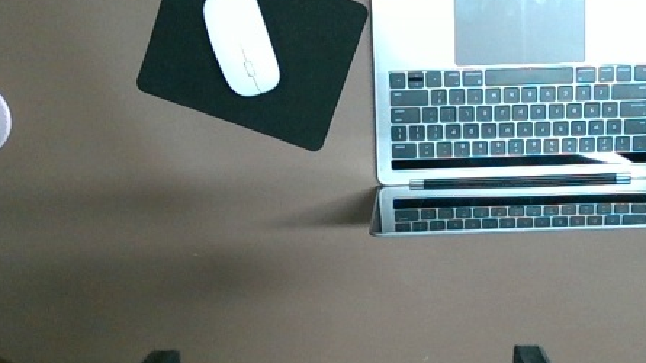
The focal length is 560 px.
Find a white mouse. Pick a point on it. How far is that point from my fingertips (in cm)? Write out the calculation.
Where the fingertips would meet: at (351, 359), depth ~ 16.4 cm
White mouse: at (234, 23), depth ~ 56.2 cm
Ahead = object depth - fingertip depth = 56.2 - 16.4 = 39.8 cm
Right of the fingertips ~ -14.2 cm
Down from the fingertips ~ -18.5 cm
Straight-line distance = sqrt(ahead**2 + right**2 + down**2) = sqrt(39.8**2 + (-14.2)**2 + (-18.5)**2) = 46.1 cm
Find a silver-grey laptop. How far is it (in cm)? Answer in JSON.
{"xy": [521, 86], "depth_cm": 58.4}
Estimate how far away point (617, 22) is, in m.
0.575
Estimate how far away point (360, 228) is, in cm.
61.3
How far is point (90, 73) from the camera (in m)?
0.593
